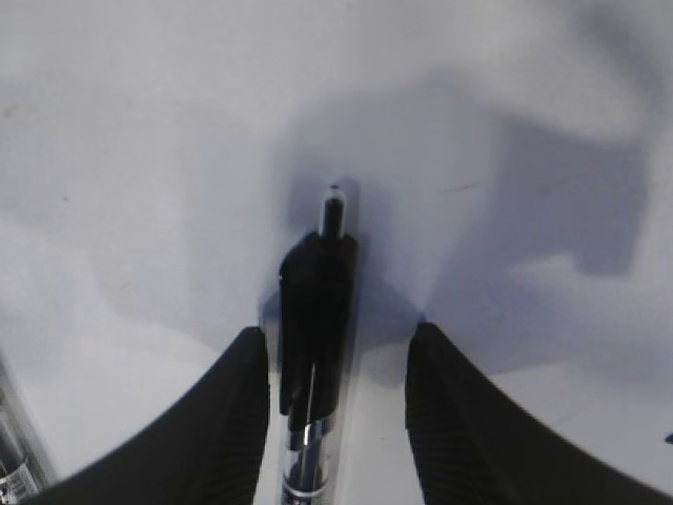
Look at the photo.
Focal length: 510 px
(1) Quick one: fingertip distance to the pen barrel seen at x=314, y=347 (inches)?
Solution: 0.5 in.
